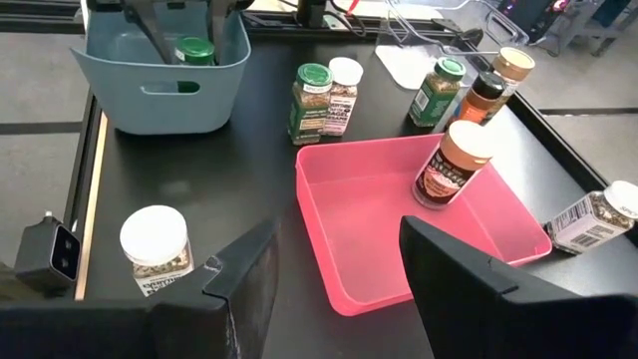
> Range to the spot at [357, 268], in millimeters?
366
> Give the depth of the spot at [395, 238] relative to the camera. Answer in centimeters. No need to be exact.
40
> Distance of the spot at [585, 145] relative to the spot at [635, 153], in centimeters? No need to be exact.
39
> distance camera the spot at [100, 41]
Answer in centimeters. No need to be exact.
46
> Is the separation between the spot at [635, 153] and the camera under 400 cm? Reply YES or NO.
YES.
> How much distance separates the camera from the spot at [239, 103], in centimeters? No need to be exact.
50
